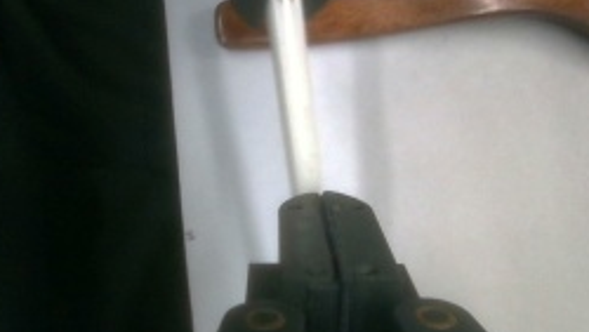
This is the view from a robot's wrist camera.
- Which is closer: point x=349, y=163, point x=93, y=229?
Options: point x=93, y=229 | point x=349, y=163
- point x=349, y=163
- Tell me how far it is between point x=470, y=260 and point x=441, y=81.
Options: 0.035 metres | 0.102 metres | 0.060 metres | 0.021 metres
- 0.060 metres
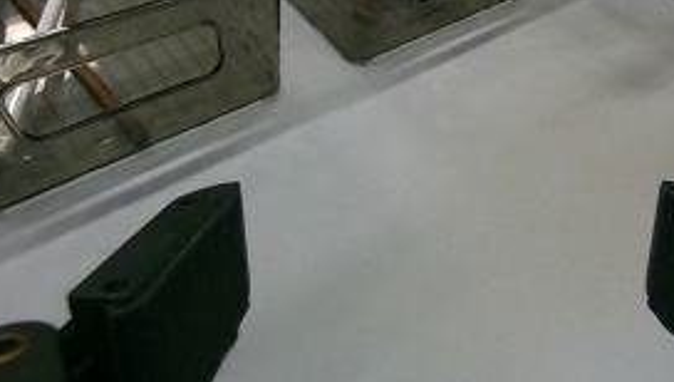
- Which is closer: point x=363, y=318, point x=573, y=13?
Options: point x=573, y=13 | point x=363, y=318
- point x=363, y=318
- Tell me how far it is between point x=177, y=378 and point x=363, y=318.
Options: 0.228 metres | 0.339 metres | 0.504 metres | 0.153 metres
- 0.153 metres
